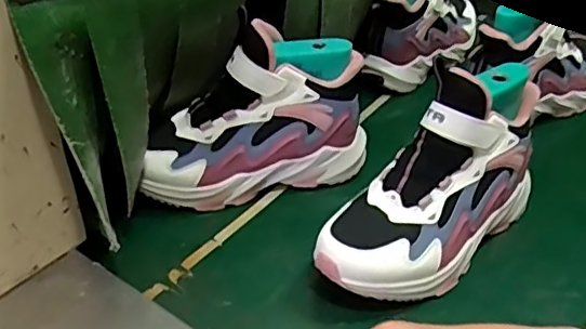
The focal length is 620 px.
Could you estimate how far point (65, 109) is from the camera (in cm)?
45.2

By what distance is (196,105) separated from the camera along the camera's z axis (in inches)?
24.11

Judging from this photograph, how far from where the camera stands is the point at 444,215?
1.686 ft

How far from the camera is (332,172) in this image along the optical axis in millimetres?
639

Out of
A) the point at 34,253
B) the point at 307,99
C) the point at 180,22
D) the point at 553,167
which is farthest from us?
the point at 553,167

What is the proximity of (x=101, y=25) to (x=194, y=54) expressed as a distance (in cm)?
14.2

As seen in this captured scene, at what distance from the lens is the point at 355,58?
1.995 feet

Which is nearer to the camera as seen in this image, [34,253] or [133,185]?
[34,253]

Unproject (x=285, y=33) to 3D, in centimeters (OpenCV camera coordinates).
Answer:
(-0.8, -14.3, 67.2)

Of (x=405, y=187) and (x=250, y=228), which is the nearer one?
(x=405, y=187)

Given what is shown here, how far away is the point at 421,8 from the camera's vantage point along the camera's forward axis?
30.35 inches

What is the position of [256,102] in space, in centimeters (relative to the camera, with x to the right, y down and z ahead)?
(-3.5, -5.9, 59.1)

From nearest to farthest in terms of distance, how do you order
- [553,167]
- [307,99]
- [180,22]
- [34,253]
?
[34,253]
[180,22]
[307,99]
[553,167]

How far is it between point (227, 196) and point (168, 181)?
0.059 meters

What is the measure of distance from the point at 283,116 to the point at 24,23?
10.11 inches

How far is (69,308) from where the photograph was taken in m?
0.472

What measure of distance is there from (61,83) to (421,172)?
291 millimetres

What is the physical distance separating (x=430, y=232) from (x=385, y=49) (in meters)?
0.329

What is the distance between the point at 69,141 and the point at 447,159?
0.299 meters

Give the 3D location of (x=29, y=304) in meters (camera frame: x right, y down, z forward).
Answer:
(-0.203, 0.108, 0.477)

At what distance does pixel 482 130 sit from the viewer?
51.1cm

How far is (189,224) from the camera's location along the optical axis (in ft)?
1.936
